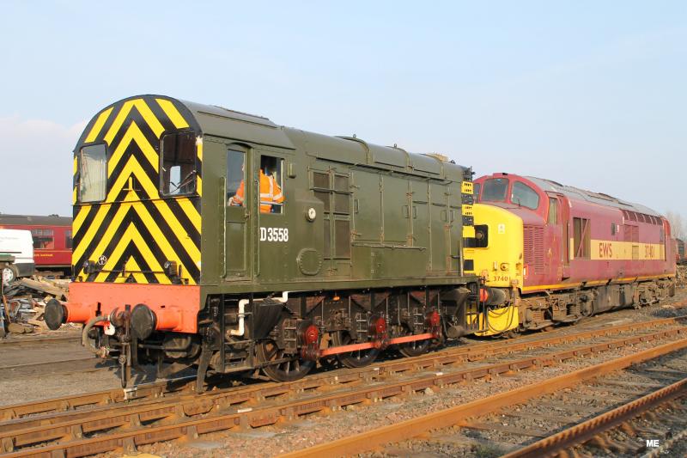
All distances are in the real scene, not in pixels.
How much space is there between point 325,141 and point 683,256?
44.4 meters

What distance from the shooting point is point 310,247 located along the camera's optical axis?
30.0ft

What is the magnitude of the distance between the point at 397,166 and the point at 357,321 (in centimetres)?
293

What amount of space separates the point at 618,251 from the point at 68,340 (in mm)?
15715

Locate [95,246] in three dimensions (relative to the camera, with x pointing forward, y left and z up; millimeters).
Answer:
(8633, 3366, -233)

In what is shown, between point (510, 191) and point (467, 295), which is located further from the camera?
point (510, 191)

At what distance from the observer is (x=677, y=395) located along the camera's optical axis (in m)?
8.20

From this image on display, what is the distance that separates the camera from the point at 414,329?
11203 mm

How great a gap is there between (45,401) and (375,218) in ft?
18.3

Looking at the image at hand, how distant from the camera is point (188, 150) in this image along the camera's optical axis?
7734 mm

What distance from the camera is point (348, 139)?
10.7 metres

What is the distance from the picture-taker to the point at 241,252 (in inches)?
315

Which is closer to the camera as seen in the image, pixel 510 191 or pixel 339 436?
pixel 339 436

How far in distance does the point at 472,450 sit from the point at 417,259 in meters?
5.53

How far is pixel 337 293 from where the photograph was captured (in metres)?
9.80

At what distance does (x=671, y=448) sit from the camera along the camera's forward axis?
607 cm

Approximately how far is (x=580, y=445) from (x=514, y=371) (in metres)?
4.15

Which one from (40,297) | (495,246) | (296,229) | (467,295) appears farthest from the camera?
(40,297)

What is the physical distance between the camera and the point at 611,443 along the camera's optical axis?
20.4ft

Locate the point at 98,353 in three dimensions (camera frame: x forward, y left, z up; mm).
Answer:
(8102, 3126, -1588)

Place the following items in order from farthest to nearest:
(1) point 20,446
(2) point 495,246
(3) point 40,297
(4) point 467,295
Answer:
1. (3) point 40,297
2. (2) point 495,246
3. (4) point 467,295
4. (1) point 20,446

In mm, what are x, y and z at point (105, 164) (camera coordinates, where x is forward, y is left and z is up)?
(8594, 3223, 871)

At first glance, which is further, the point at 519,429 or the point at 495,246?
the point at 495,246
